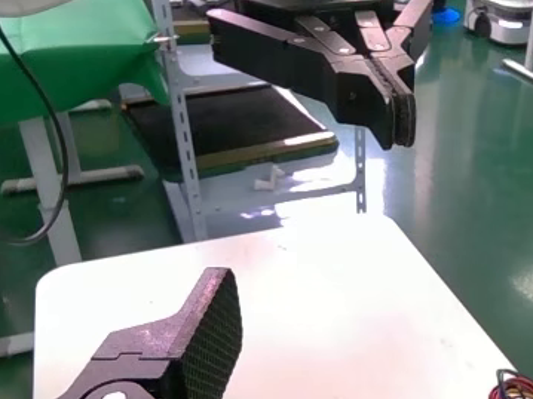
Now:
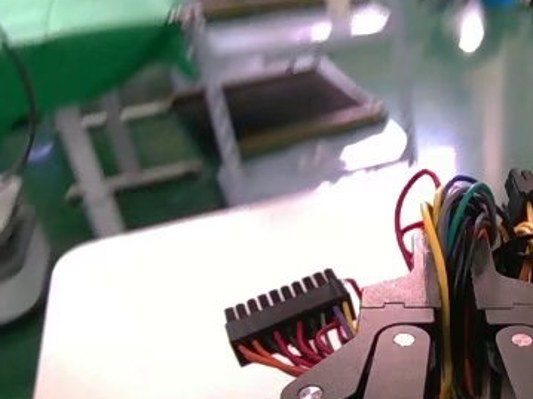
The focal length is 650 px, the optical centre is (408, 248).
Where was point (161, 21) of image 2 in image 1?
[138, 49]
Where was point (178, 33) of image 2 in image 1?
[153, 59]
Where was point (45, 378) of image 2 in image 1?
[39, 396]
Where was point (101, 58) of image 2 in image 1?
[74, 75]
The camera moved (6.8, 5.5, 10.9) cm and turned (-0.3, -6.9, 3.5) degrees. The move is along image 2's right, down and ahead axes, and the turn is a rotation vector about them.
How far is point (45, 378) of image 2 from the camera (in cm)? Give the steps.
Match in image 1: (39, 396)
Lens distortion: small
With the camera's turn undone = (39, 396) rotated by (0.3, 6.9, -3.5) degrees = (145, 403)
Parallax in x = 145 − 45 = 100 px
Pixels from centre = 145 − 408 = -263 px
Depth = (focal length × move right − pixels from centre × move ahead) / parallax = (650 × 6.8 − (-263) × 10.9) / 100 = (4420 − (-2866.7)) / 100 = 7286.7 / 100 = 72.9 cm
